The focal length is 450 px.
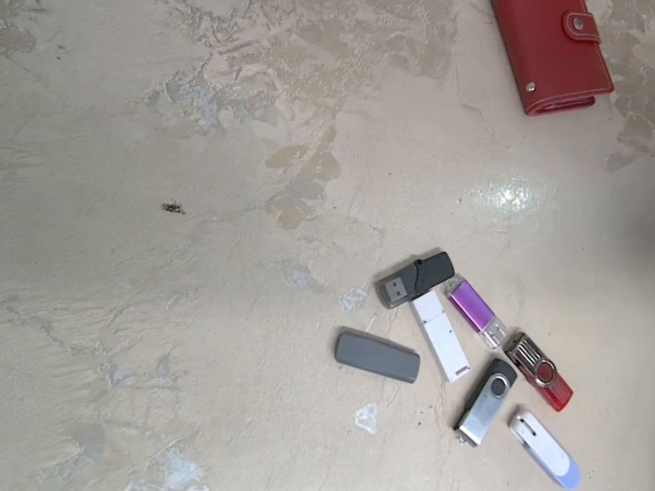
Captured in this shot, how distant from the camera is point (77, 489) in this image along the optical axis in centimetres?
24.1

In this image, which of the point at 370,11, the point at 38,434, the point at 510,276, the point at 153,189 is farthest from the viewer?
the point at 370,11

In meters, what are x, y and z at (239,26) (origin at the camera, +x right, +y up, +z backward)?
(-0.057, 0.135, -0.319)

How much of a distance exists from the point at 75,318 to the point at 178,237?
0.221ft

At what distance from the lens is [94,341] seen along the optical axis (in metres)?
0.259

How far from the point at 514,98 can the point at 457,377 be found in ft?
0.677

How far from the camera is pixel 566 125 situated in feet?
1.151

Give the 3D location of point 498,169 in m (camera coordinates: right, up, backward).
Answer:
(0.128, 0.053, -0.331)

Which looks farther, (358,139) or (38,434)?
(358,139)

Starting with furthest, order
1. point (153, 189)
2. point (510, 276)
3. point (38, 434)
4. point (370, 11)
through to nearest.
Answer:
point (370, 11), point (510, 276), point (153, 189), point (38, 434)

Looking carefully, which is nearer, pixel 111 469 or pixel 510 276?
pixel 111 469

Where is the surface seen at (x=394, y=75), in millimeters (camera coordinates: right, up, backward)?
(49, 115, -332)

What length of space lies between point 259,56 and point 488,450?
289 mm

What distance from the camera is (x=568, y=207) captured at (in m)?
0.335

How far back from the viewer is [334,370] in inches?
10.92

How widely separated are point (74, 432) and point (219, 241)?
0.122 meters

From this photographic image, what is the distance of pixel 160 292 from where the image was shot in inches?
10.65

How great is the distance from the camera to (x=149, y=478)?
0.812ft

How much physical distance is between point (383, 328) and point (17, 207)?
0.217 m

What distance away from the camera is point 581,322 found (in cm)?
31.6

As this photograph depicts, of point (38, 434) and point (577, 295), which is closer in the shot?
point (38, 434)

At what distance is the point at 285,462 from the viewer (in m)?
0.261

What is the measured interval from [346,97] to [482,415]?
22.1cm
